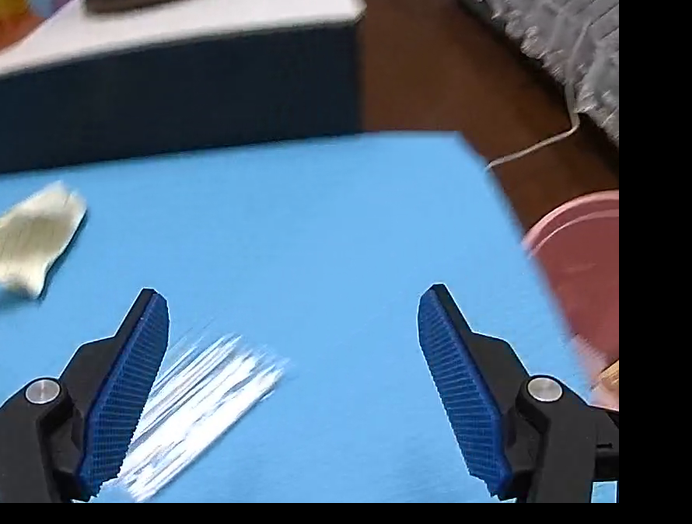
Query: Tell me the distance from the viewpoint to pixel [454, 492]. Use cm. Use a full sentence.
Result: The camera sees pixel [454, 492] at a depth of 17.6cm.
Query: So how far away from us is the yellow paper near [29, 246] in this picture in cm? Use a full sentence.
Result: The range from the camera to the yellow paper near [29, 246] is 26.5cm.
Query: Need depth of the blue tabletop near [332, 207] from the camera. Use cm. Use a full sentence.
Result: Measured from the camera, the blue tabletop near [332, 207] is 30.4cm away.
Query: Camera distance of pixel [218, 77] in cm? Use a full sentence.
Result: As far as I can tell, pixel [218, 77] is 31.4cm from the camera.
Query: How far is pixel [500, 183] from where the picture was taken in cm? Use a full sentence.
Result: Pixel [500, 183] is at a depth of 78.7cm.
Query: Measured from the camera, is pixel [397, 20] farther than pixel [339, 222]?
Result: Yes
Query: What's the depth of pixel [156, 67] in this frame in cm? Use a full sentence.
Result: Along the camera's viewing axis, pixel [156, 67] is 30.4cm out.
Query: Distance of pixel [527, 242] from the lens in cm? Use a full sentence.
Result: The picture puts pixel [527, 242] at a depth of 31.0cm.
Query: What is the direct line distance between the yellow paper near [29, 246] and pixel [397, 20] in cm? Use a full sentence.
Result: Going straight from the yellow paper near [29, 246] to pixel [397, 20] covers 143.6cm.
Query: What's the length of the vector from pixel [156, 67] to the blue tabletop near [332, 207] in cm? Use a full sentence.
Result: Pixel [156, 67] and the blue tabletop near [332, 207] are 15.7cm apart.
